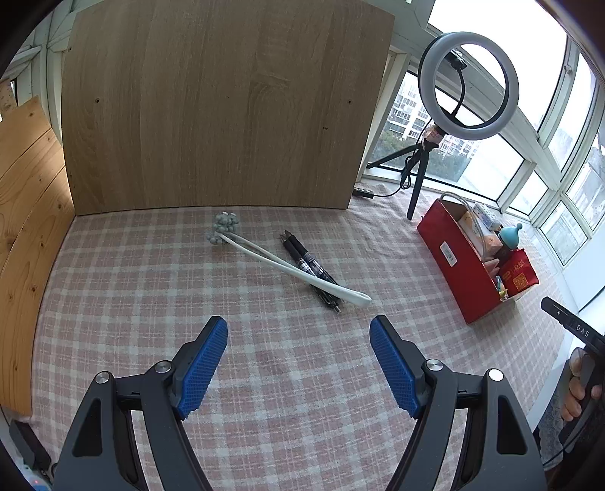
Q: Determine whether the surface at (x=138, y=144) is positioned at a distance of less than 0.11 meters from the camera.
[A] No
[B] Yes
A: A
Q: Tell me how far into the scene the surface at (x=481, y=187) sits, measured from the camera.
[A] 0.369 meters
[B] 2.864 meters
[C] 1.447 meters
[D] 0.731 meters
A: D
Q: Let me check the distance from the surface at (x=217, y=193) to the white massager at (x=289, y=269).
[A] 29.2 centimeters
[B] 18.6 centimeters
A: B
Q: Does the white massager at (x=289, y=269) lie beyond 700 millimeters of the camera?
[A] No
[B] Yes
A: A
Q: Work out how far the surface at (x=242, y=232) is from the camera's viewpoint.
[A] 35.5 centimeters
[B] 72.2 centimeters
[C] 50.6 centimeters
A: A
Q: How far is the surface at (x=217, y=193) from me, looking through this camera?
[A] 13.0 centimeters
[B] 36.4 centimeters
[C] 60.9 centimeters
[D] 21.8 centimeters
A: B
